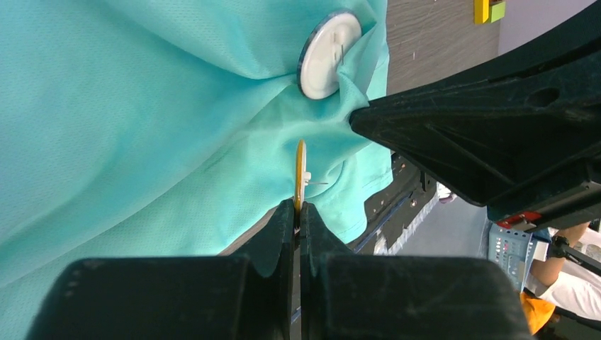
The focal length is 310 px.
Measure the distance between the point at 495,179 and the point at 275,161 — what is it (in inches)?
5.22

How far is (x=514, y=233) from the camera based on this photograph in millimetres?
730

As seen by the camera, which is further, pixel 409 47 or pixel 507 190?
pixel 409 47

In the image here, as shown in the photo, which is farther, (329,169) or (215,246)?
(329,169)

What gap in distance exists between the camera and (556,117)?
0.11 meters

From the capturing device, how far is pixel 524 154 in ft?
0.46

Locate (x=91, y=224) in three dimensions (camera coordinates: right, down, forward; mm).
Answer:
(-93, 24, 135)

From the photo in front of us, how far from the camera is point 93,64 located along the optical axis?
132mm

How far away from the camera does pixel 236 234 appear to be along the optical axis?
20.0 cm

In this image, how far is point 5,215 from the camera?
11.8 centimetres

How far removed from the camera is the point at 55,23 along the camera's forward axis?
0.12m

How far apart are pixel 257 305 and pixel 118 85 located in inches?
5.24

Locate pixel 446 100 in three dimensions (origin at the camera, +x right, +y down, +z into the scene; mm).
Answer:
(65, -31, 135)

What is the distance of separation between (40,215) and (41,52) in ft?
0.21

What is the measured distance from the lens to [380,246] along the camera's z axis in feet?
1.19

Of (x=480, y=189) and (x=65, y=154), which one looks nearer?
(x=65, y=154)

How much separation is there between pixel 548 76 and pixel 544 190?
0.05m
